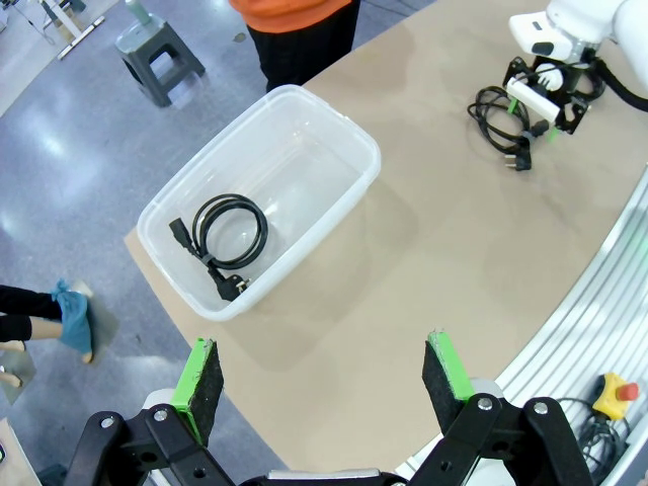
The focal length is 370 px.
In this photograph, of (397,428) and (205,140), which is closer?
(397,428)

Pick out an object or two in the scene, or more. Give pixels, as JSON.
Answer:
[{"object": "clear bin", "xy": [334, 133]}]

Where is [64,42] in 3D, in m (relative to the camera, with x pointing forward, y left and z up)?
(2.235, 2.231, 1.801)

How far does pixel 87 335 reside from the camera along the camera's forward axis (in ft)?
4.828

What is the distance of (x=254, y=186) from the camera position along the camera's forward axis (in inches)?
23.72

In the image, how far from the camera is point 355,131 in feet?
1.611

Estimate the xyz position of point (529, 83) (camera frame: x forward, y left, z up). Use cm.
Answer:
(40.8, -28.1, 22.6)

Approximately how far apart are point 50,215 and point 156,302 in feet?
3.296

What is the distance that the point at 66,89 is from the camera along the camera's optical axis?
206.2 cm

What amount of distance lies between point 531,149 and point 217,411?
1.399 m

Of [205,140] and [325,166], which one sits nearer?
[325,166]

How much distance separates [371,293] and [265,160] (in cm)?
27.9

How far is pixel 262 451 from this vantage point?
129.4 centimetres

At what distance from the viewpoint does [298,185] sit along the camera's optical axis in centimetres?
59.6

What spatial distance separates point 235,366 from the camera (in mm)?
541

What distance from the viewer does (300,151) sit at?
2.002ft

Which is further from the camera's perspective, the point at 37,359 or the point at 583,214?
the point at 37,359

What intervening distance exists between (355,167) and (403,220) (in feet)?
0.368
